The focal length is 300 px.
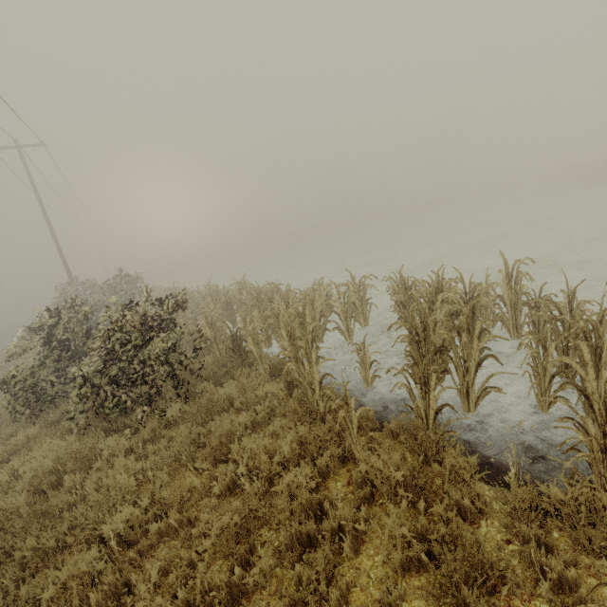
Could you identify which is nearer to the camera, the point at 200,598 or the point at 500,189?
the point at 200,598

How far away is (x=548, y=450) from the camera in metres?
3.84

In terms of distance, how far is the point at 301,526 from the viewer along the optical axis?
3334 mm

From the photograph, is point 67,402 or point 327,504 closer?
point 327,504

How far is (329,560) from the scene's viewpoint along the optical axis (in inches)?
119

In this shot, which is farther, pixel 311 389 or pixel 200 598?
pixel 311 389

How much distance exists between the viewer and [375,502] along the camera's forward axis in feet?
12.0

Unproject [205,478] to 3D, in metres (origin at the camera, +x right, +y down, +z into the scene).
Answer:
(-1.55, 2.75, 4.78)

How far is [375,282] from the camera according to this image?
15.2 m

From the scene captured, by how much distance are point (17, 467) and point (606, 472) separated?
9014mm

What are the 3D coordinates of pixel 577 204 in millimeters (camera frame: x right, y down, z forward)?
(19947, -7225, 22125)

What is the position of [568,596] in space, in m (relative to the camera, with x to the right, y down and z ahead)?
(2.14, 2.36, 2.45)

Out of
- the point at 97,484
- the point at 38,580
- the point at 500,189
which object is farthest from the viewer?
the point at 500,189

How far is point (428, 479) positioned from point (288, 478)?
5.36ft

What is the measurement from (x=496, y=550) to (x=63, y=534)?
538 centimetres

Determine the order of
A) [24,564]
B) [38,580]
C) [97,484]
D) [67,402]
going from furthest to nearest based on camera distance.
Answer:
[67,402]
[97,484]
[24,564]
[38,580]

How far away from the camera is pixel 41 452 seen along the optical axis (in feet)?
18.5

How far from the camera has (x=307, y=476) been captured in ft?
13.0

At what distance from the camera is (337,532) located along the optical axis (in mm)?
3303

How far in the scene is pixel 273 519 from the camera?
11.4 feet

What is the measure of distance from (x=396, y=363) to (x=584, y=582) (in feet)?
14.9
